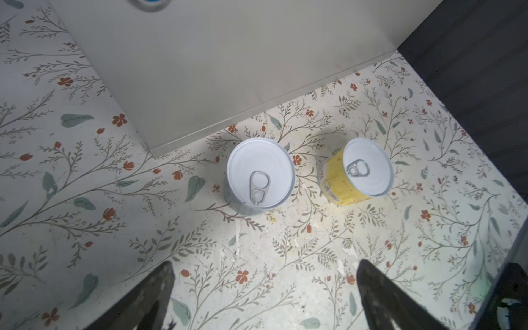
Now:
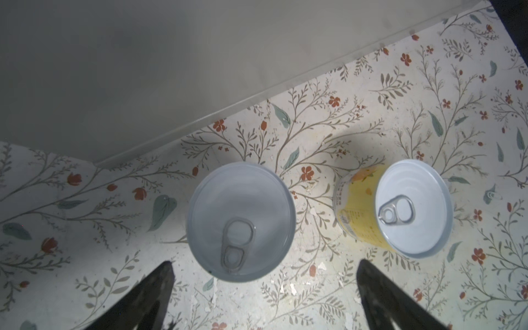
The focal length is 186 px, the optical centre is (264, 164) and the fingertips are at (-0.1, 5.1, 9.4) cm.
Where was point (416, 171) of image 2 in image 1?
[366, 145]
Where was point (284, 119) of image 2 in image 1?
[277, 124]
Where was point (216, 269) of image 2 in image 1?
[247, 202]
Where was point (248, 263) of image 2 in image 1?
[267, 199]
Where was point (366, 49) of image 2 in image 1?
[326, 80]
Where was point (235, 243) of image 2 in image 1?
[258, 187]
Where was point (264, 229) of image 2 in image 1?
[275, 179]
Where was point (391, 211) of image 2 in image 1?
[354, 168]
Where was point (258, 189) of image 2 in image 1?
[269, 155]
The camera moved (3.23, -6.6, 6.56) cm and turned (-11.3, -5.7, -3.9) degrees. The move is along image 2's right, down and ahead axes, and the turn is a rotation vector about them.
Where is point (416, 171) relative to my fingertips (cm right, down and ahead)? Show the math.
Match in image 1: (366, 145)
Lens distortion: small
Without the rotation = (366, 145) rotated by (11.3, 5.7, 3.9) degrees = (399, 113)
Shift in y = 113 - 171 = -58 px
Pixels from centre = 113 - 164 = -51 px
Depth = (focal length * move down - pixels from centre * move ahead) / shift = (186 * (-6.6) - (-51) * 6.56) / (-58) = (-1227.6 - (-334.56)) / (-58) = -893.04 / (-58) = 15.4 cm
Right of the camera = (x - centre x) * depth / focal length = (416 - 264) * 15.4 / 186 = 12.6 cm
Down from the camera = (y - centre y) * depth / focal length = (171 - 164) * 15.4 / 186 = 0.6 cm
From the fingertips = (right, down, depth) - fingertips = (12.6, 0.6, 15.4) - (-0.1, 5.1, 9.4) = (12.7, -4.5, 6.0) cm
Between the fingers? no
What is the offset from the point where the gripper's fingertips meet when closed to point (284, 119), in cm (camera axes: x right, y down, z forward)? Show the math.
Match in image 1: (277, 124)
Lens distortion: small
Without the rotation = (277, 124) rotated by (11.3, 5.7, 3.9) degrees = (302, 84)
Shift in y = 84 - 119 = -35 px
Pixels from centre = 84 - 164 = -80 px
Depth = (focal length * move down - pixels from centre * move ahead) / shift = (186 * (-6.6) - (-80) * 6.56) / (-35) = (-1227.6 - (-524.8)) / (-35) = -702.8 / (-35) = 20.1 cm
Right of the camera ~ 2.2 cm
Down from the camera ~ -4.6 cm
From the fingertips = (right, down, depth) - fingertips = (2.2, -4.6, 20.1) - (-0.1, 5.1, 9.4) = (2.3, -9.7, 10.7) cm
Between the fingers? no
